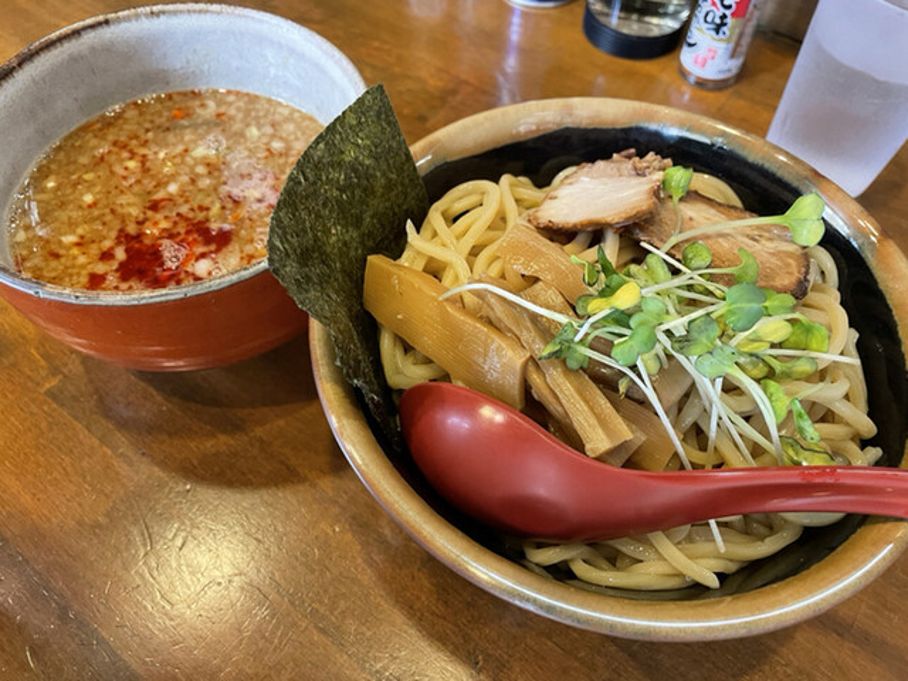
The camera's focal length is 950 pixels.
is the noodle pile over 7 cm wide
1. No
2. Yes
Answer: 2
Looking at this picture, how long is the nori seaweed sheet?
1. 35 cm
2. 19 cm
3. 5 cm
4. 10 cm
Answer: 4
